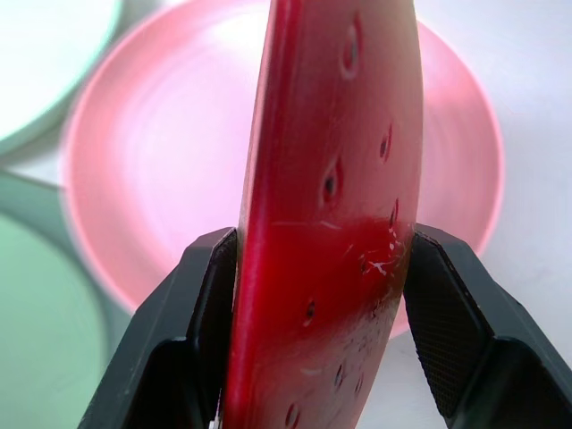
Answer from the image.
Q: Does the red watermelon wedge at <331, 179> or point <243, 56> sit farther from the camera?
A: point <243, 56>
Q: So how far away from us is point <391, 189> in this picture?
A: 0.077 m
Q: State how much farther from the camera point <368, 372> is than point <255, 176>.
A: 0.034 m
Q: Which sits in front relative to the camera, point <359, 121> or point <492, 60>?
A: point <359, 121>
